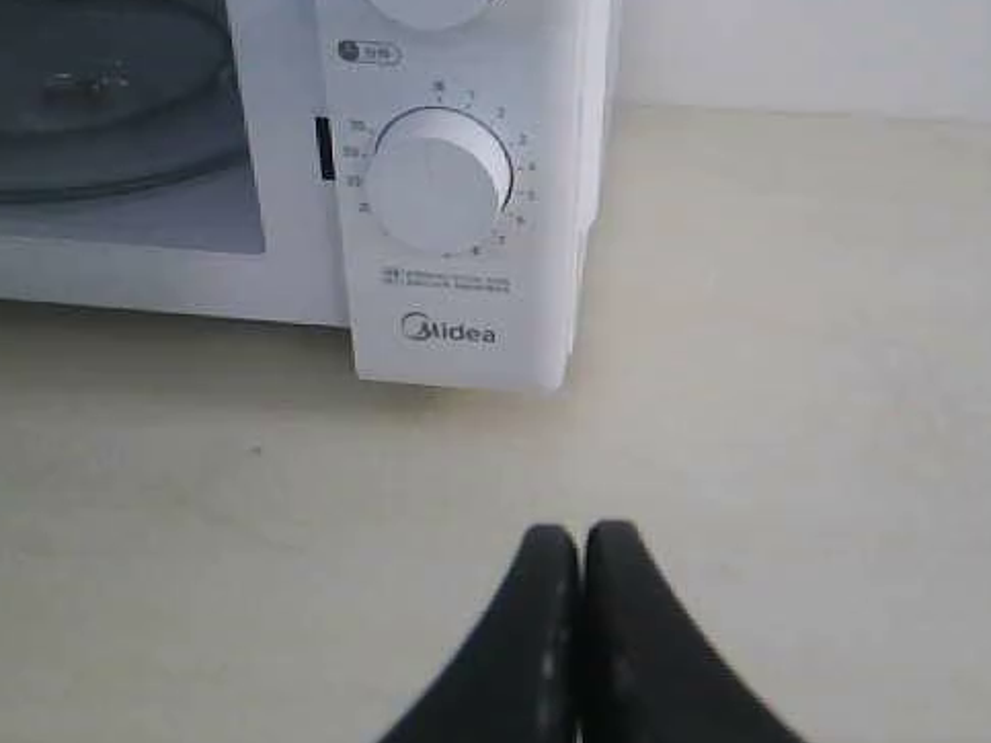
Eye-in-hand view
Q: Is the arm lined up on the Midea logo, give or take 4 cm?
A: No
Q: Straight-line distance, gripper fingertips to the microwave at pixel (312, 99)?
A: 27.2 cm
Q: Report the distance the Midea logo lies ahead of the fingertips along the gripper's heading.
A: 24.9 cm
